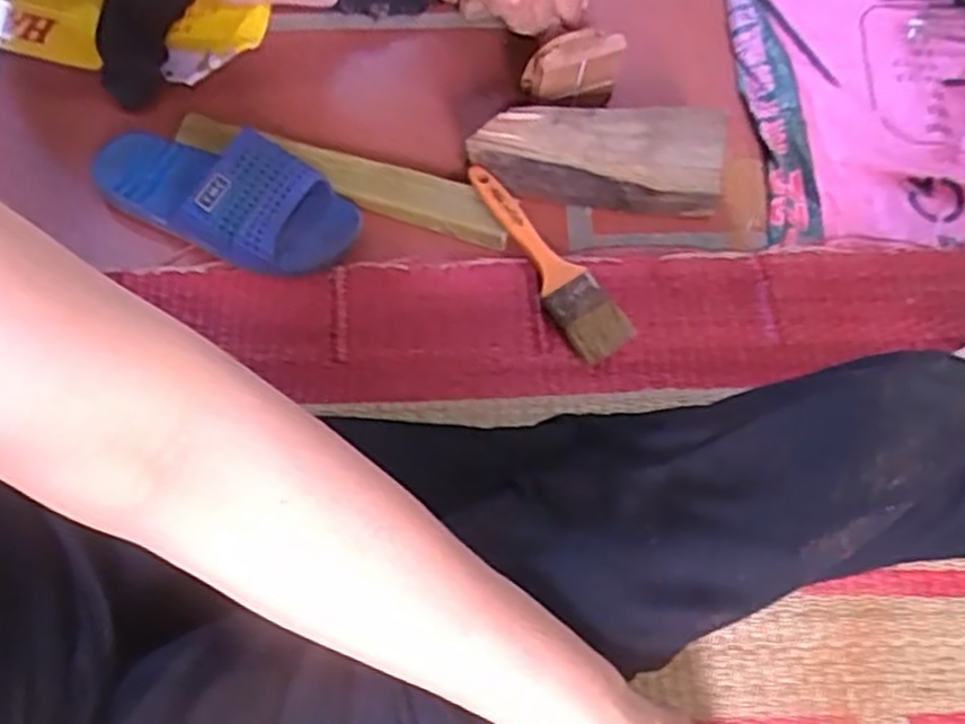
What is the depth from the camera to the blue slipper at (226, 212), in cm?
63.2
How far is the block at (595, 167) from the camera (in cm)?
63.3
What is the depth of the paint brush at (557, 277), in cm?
61.9
